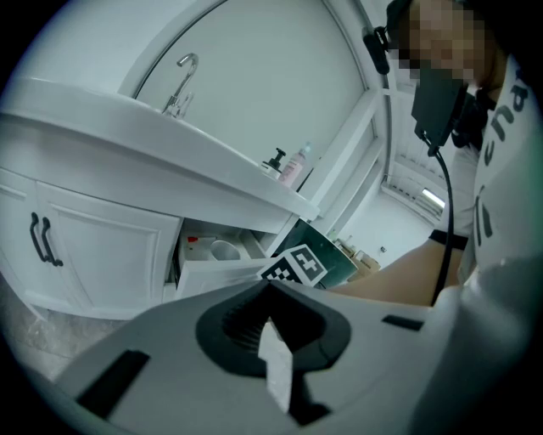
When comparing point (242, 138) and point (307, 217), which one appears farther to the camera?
point (242, 138)

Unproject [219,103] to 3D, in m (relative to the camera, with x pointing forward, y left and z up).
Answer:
(0.550, 0.289, 0.652)

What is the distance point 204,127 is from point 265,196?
2.279 ft

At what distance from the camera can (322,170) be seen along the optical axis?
1292mm

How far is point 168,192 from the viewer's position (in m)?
0.170

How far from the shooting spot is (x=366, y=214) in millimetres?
3267

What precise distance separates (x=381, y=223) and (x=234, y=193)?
168.68 inches

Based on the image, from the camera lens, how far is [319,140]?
1143 mm

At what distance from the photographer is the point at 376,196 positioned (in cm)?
315.6

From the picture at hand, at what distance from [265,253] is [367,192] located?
3.044 metres

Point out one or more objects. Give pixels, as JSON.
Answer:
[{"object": "open drawer", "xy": [212, 273]}]

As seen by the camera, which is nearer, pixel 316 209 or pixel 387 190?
pixel 316 209

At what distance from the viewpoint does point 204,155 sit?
5.68 inches

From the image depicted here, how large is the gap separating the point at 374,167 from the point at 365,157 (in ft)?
2.911

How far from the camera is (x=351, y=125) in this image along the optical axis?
1.134 m

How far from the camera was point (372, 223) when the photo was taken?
3.145 metres

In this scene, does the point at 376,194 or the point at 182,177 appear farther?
the point at 376,194

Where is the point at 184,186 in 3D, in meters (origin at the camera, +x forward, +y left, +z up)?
(0.181, 0.139, 0.052)
